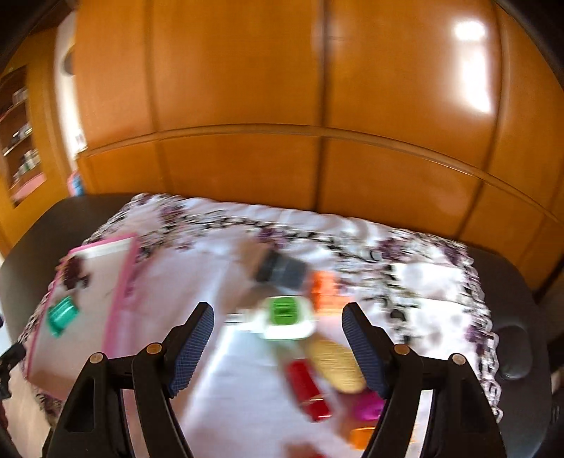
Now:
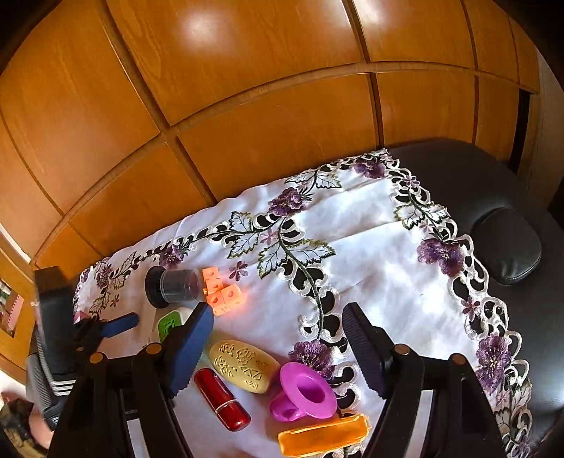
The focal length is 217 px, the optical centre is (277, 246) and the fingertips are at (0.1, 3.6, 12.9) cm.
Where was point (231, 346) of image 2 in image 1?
[339, 348]
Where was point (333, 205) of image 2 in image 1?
[423, 271]
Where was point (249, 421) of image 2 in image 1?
[333, 415]
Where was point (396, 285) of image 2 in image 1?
[447, 347]
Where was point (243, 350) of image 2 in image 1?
[349, 354]
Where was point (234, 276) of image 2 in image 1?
[340, 288]
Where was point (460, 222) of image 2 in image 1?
[493, 324]
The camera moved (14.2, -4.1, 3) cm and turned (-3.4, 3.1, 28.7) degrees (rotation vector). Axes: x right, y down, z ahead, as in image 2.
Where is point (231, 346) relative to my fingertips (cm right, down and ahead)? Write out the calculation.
In image 1: (339, 348)
Lens distortion: too large to triangulate
Estimated depth ≈ 19.0 cm
Right of the camera ≈ -4.4 cm
Down from the camera ≈ 9.7 cm
From the fingertips = (right, down, depth) − fingertips = (-4.4, 9.7, 19.0) − (0.1, 3.6, 12.9) = (-4.5, 6.1, 6.1) cm
Between the fingers? no
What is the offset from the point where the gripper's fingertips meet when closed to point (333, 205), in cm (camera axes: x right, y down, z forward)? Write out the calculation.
In image 1: (423, 271)
Lens distortion: too large to triangulate
Estimated depth ≈ 29.4 cm
Right of the camera ≈ 7.9 cm
Down from the camera ≈ -5.7 cm
From the fingertips = (right, down, depth) − fingertips = (7.9, -5.7, 29.4) − (0.1, 3.6, 12.9) = (7.8, -9.3, 16.5) cm
Between the fingers? no
